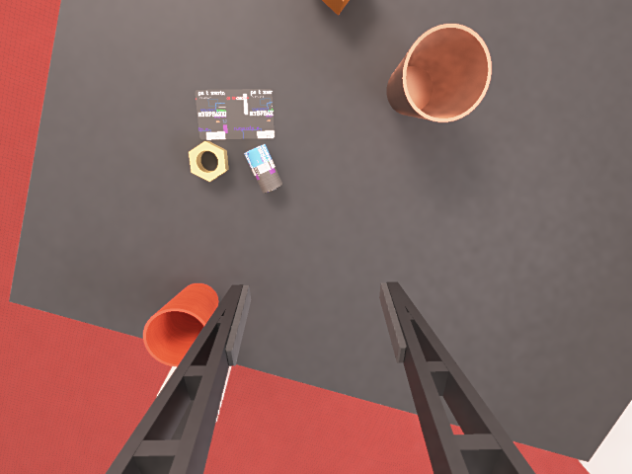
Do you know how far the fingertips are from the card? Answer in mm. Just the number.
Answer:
325
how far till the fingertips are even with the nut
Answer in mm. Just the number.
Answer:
284
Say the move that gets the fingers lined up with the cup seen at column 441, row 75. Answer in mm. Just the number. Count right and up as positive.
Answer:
[141, 53]
